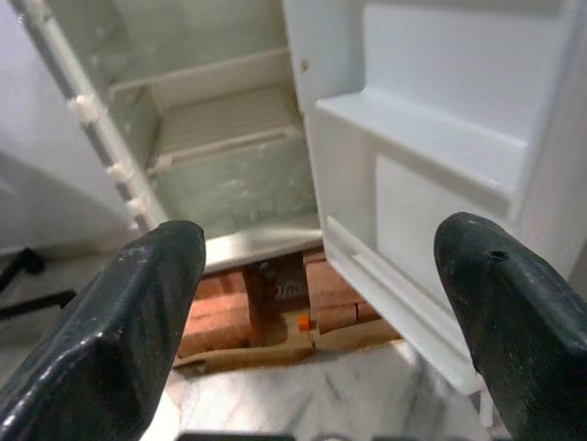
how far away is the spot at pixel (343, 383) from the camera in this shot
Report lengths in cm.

84.5 centimeters

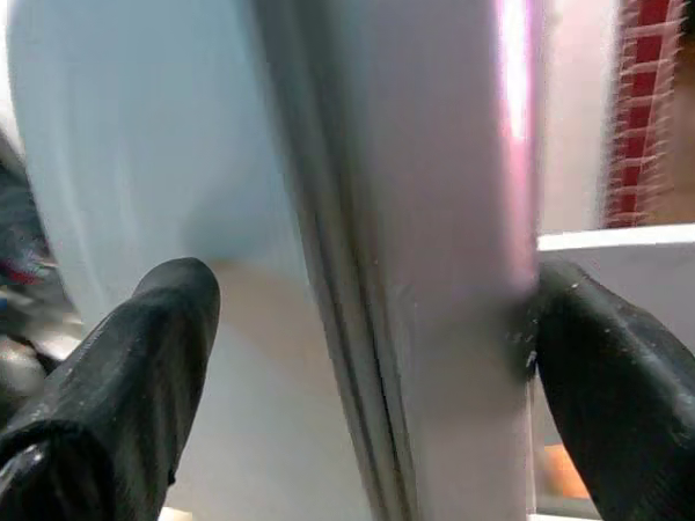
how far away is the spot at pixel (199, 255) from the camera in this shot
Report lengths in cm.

10.0 centimeters

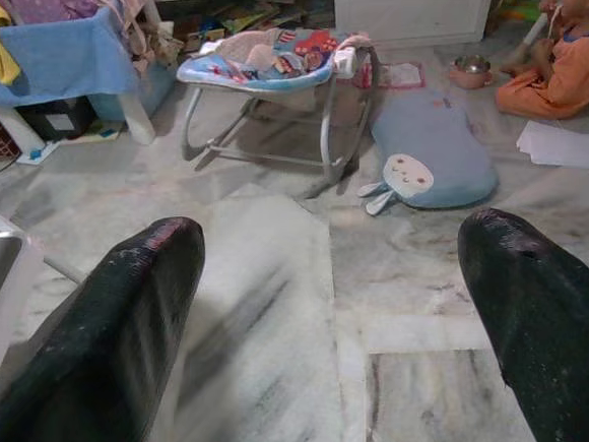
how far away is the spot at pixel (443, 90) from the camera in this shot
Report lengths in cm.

136.4 centimeters

